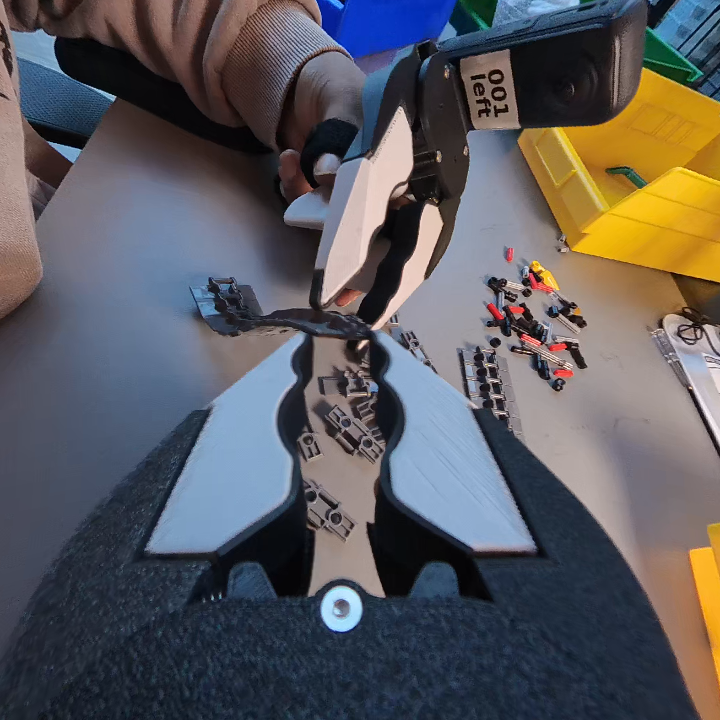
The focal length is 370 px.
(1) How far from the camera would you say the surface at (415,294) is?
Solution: 28.3 cm
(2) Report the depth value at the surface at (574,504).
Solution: 7.2 cm
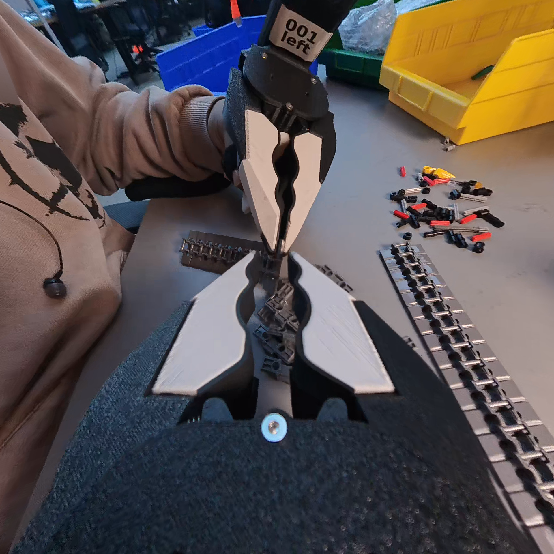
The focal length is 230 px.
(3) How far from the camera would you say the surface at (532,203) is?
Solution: 23.0 cm
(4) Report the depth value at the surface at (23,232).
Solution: 18.0 cm
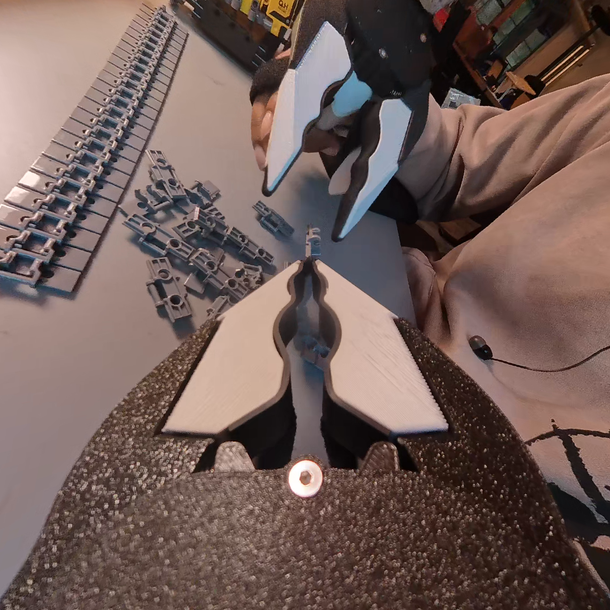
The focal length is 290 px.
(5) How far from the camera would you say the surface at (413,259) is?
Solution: 35.8 cm
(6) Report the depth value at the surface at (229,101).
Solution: 27.3 cm
